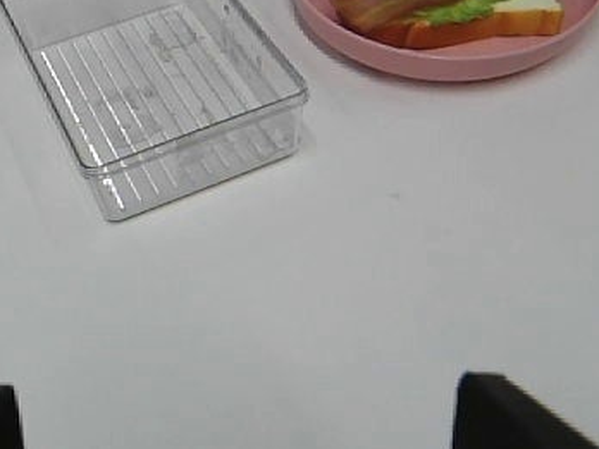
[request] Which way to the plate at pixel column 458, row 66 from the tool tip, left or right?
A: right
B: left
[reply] A
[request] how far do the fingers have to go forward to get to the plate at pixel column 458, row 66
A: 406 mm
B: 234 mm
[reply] A
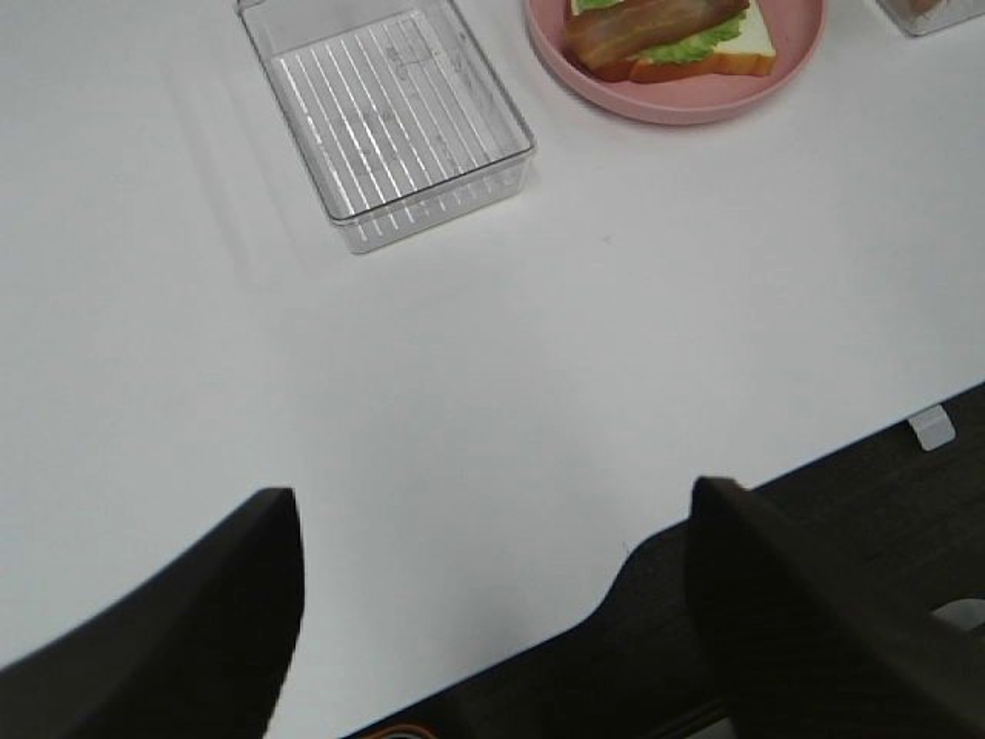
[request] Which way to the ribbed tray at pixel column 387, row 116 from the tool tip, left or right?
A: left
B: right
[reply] A
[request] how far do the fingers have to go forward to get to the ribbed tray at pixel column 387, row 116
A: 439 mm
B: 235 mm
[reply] A
